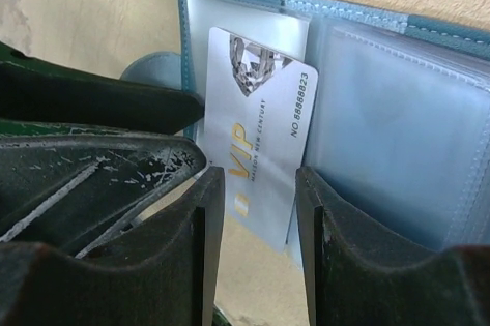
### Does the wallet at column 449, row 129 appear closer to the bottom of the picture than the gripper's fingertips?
No.

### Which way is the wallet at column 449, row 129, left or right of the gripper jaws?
Looks like right.

